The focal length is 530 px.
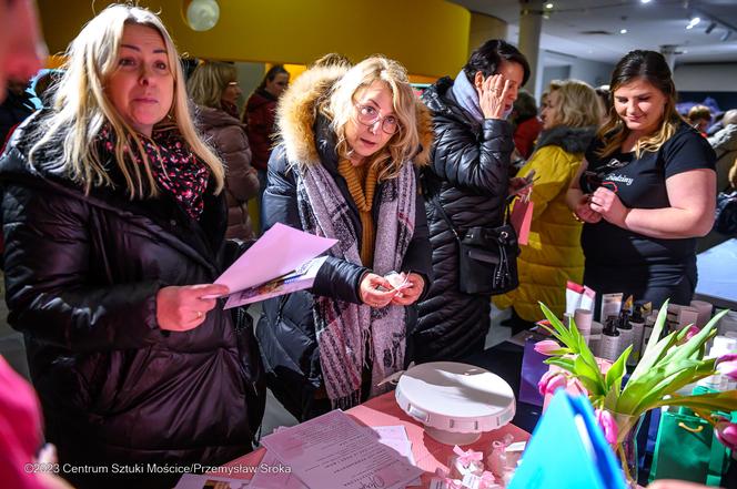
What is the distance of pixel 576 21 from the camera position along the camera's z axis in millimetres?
10242

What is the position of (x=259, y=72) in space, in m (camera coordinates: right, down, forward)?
(-1.20, -1.89, 5.79)

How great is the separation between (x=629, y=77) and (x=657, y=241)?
2.00ft

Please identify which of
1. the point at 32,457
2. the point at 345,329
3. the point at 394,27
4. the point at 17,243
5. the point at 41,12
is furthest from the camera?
the point at 394,27

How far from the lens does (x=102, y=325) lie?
1.03 metres

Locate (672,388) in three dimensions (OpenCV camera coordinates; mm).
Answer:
(541, 257, 940)

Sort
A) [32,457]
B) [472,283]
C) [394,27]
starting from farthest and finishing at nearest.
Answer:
[394,27]
[472,283]
[32,457]

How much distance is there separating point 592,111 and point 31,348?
2.70 meters

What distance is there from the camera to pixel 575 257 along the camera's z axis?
9.11 feet

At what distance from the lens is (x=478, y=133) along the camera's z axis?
2074mm

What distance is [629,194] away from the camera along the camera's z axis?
1935mm

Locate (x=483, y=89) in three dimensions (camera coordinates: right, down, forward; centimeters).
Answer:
(44, -60, 204)

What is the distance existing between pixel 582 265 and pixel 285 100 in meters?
1.90

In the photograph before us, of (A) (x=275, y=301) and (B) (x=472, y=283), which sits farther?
(B) (x=472, y=283)

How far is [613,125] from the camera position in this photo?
2137 millimetres

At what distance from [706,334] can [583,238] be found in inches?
47.0

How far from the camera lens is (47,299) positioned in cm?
102

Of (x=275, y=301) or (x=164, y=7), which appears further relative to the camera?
(x=164, y=7)

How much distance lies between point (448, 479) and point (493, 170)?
123 centimetres

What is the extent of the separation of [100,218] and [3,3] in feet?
2.56

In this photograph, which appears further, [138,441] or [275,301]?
[275,301]

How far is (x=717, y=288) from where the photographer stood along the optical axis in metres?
2.24

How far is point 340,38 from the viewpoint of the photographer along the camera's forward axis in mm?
4648
